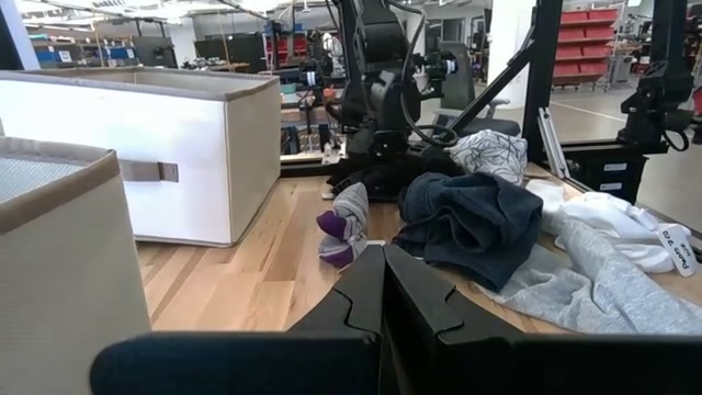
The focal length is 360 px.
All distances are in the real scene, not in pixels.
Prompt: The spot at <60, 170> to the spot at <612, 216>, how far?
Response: My estimate is 47.4 centimeters.

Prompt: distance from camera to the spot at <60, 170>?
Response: Estimated at 17.1 centimeters.

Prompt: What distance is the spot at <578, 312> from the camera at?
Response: Approximately 30.2 centimeters.

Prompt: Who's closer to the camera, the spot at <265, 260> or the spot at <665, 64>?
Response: Going with the spot at <265, 260>.

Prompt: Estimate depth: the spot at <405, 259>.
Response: That's 9.3 centimeters.

